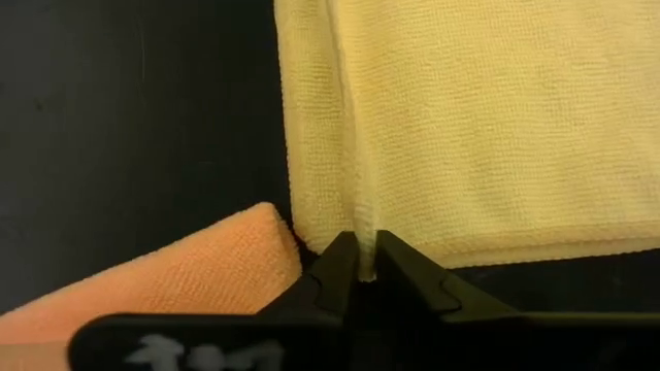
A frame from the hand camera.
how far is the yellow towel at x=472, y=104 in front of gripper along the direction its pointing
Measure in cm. About 2.9 cm.
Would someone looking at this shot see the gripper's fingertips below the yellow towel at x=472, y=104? Yes.
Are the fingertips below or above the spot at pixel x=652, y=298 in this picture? In the picture, the fingertips are above the spot at pixel x=652, y=298.
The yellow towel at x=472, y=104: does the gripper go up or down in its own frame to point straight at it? The gripper should go up.
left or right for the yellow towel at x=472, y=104 From what I can see, right.
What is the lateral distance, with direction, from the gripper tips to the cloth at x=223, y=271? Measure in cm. Probably 4.6 cm left.
